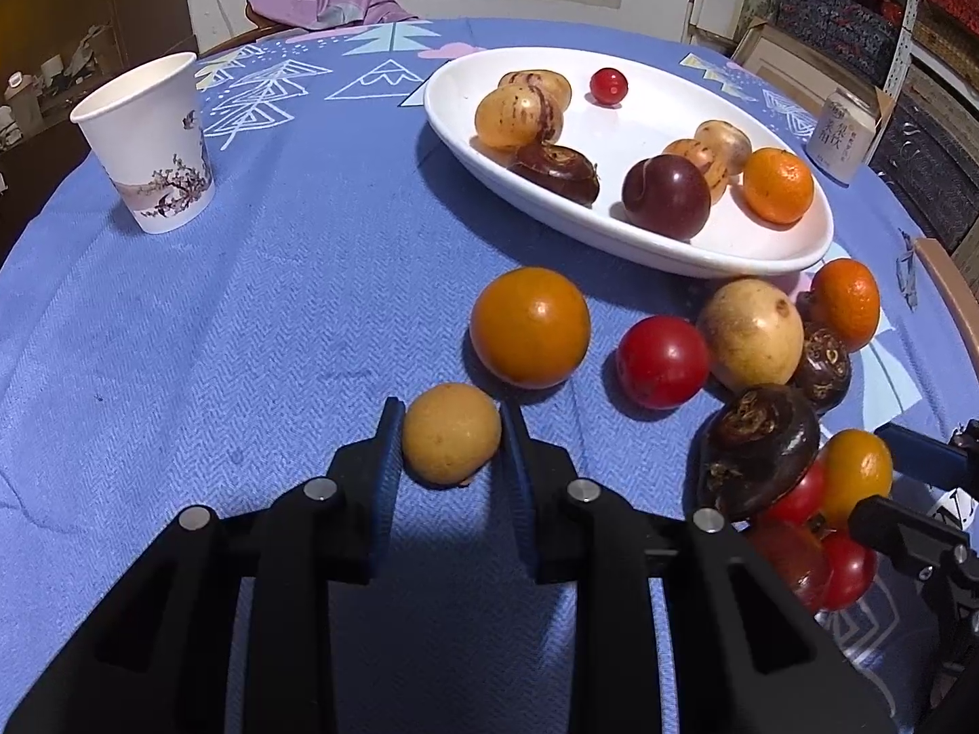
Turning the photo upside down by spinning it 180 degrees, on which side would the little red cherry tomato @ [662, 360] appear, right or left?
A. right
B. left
B
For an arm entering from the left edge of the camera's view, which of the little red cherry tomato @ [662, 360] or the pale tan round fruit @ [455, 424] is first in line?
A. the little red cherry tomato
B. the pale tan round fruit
B
